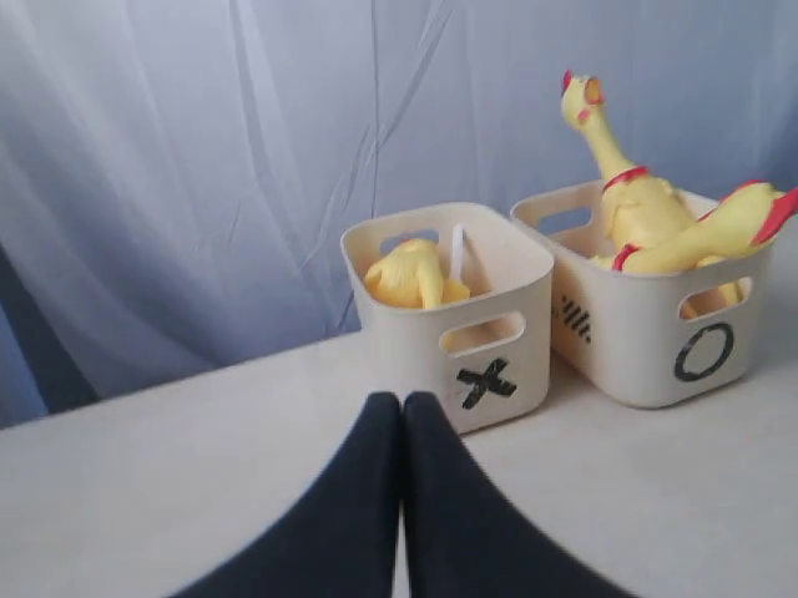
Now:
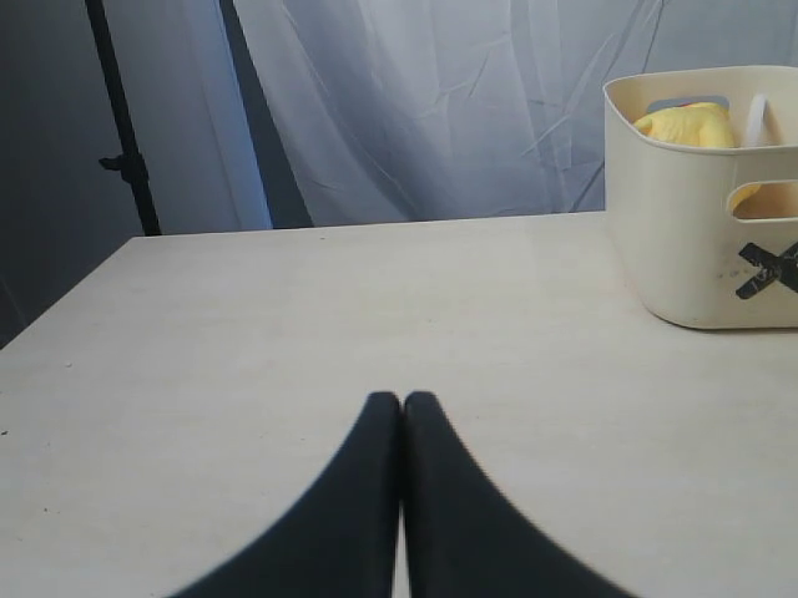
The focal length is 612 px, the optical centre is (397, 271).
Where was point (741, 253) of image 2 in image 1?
[458, 378]
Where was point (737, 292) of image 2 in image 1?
[463, 405]
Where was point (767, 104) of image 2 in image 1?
[464, 231]
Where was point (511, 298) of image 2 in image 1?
[296, 441]
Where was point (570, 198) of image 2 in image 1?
[337, 312]
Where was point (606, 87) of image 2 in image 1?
[342, 240]
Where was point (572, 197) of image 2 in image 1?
[339, 310]
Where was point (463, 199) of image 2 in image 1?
[242, 329]
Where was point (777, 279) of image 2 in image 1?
[487, 390]
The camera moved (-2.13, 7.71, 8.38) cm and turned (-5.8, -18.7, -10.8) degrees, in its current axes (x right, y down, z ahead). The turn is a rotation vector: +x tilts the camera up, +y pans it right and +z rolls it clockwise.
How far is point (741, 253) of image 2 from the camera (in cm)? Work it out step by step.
Match in image 1: (458, 378)
Lens distortion: small
Without the rotation = (458, 378) rotated by (5.8, 18.7, 10.8) degrees = (653, 351)
Shift in y = 351 − 253 = 98 px
Pixels from centre = 351 − 271 = 80 px
Depth = (focal length × move down − pixels from centre × move ahead) / shift = (612 × 7.71 − 80 × 8.38) / 98 = (4718.52 − 670.4) / 98 = 4048.12 / 98 = 41.3 cm
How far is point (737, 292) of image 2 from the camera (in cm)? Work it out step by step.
Match in image 1: (463, 405)
Lens distortion: small
Without the rotation = (463, 405) rotated by (5.8, 18.7, 10.8) degrees = (652, 380)
Shift in y = 380 − 292 = 88 px
Pixels from centre = 380 − 271 = 109 px
Depth = (focal length × move down − pixels from centre × move ahead) / shift = (612 × 7.71 − 109 × 8.38) / 88 = (4718.52 − 913.42) / 88 = 3805.1 / 88 = 43.2 cm
